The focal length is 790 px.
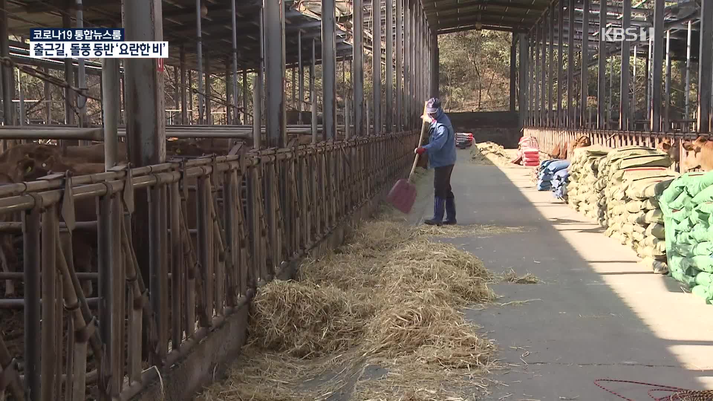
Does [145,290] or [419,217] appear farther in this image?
[419,217]

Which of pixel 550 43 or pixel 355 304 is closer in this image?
pixel 355 304

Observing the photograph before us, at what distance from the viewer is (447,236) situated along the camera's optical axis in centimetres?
1117

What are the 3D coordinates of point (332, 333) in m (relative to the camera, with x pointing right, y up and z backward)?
(-0.18, -0.98, -5.83)

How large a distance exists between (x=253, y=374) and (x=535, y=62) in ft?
140

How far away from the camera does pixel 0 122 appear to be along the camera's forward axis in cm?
1652

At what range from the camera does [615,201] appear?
35.2ft

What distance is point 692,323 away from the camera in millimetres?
6188

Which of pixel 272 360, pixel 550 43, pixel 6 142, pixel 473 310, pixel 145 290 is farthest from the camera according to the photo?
pixel 550 43

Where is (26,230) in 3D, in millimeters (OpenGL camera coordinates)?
(-1231, -112, -2939)

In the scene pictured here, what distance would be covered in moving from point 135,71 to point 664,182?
621 centimetres

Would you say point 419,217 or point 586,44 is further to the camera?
point 586,44

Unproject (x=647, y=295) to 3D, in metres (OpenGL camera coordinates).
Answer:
(2.67, -0.87, -7.22)

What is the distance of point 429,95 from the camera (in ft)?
145

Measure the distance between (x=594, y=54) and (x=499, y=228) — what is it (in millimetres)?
34335

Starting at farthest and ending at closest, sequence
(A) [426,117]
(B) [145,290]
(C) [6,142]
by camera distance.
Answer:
(A) [426,117] > (C) [6,142] > (B) [145,290]

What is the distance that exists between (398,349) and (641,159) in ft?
22.1

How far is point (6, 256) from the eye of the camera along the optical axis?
6320 mm

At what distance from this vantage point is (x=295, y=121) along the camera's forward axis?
25.4 m

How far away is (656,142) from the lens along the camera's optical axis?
1528 centimetres

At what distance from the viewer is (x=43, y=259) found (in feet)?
9.84

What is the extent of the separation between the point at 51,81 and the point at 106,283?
251 centimetres

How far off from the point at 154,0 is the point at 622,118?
1847cm
